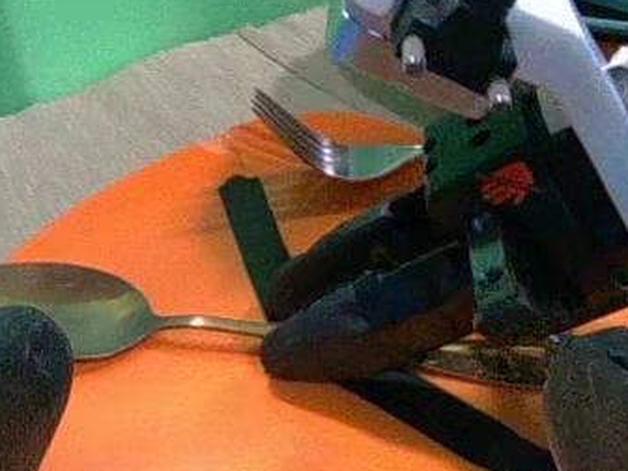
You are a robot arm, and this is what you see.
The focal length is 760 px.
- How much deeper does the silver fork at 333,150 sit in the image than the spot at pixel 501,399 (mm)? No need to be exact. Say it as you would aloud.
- Seventy millimetres.
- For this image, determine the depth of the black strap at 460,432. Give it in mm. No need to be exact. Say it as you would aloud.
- Two hundred seven millimetres.
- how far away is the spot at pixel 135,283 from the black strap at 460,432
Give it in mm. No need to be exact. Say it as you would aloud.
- One hundred twenty millimetres.
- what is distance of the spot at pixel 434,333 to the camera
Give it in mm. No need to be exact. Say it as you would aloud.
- One hundred ninety-seven millimetres.
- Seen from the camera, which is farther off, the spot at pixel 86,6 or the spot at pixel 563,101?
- The spot at pixel 86,6.
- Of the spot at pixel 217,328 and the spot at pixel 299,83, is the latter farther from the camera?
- Yes.
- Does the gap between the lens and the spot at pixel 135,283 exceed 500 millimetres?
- No.
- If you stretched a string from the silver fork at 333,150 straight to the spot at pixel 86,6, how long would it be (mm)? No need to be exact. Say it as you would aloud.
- One hundred seventy-six millimetres.
